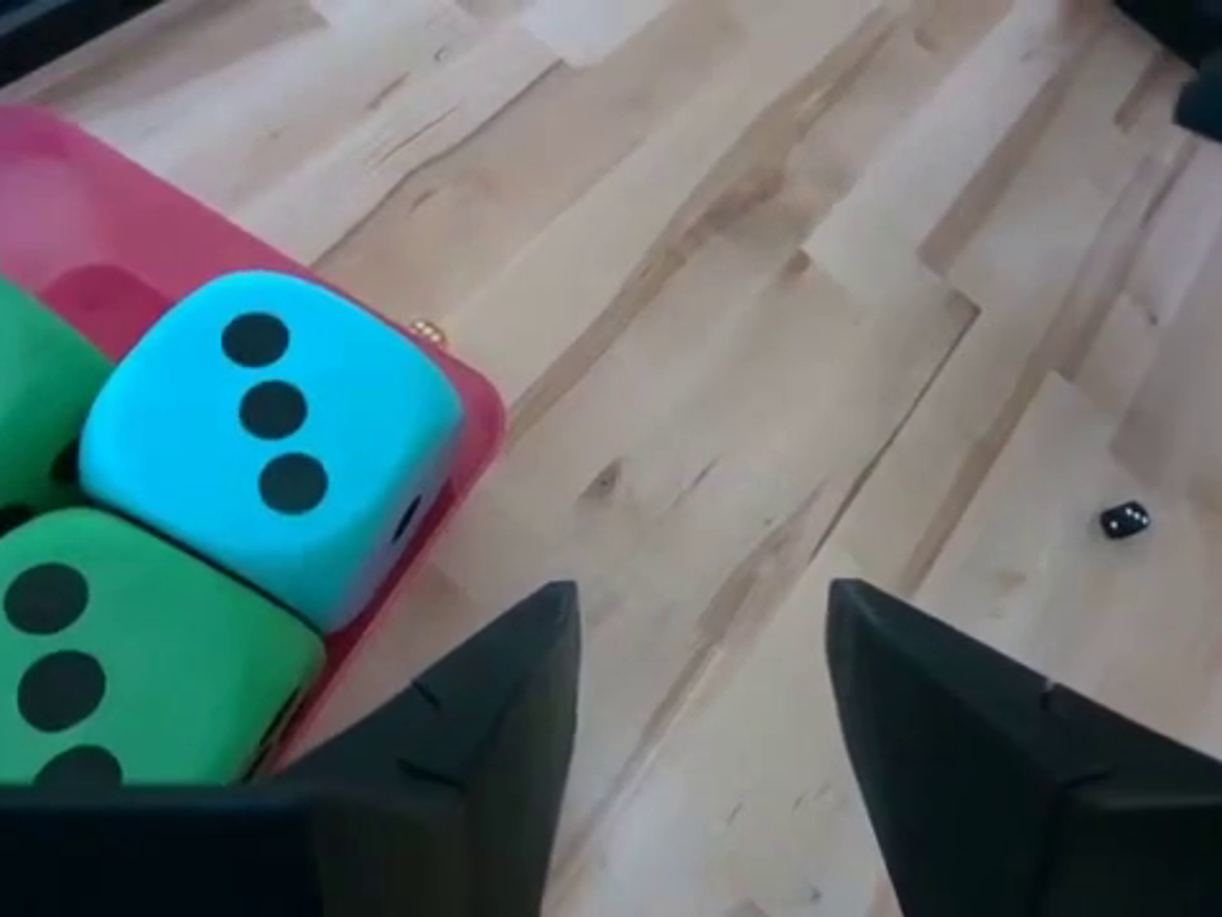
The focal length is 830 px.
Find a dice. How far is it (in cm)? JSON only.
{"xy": [276, 421], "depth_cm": 21.7}
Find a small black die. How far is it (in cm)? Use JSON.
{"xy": [1123, 520], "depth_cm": 37.5}
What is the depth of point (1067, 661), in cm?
34.8
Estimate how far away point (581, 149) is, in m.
0.376
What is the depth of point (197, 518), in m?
0.204
